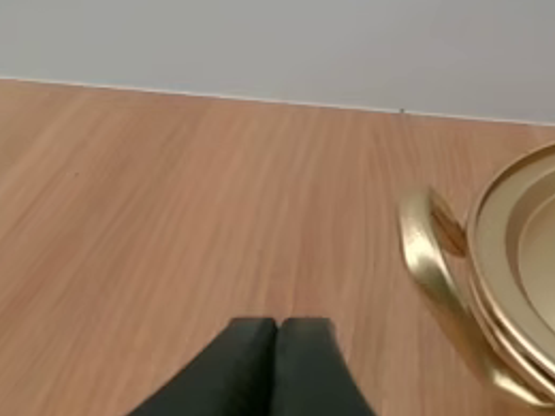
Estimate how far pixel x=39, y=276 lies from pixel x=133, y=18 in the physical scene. 19.7 cm
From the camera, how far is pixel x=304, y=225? 40.1 cm
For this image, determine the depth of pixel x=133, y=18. 50.4 cm
